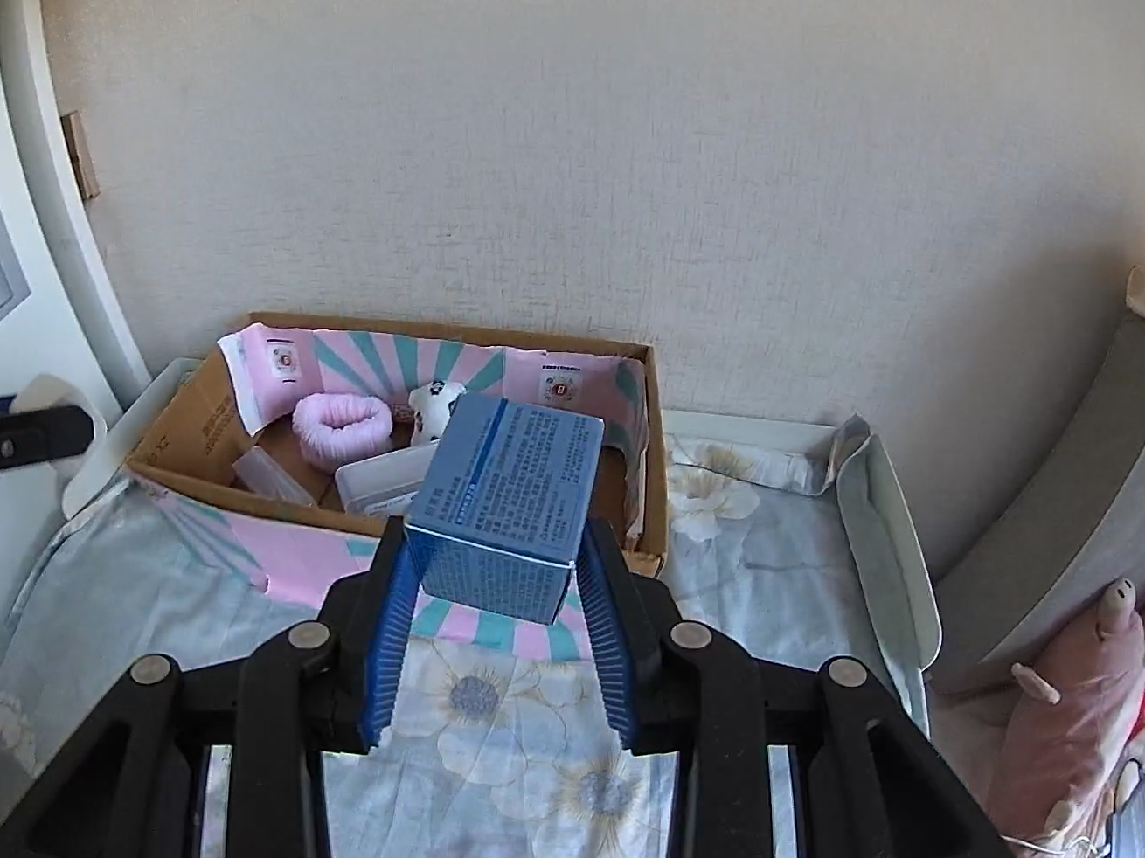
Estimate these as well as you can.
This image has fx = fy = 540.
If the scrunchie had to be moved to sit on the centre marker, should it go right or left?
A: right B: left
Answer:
A
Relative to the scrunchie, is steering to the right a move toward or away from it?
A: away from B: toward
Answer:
A
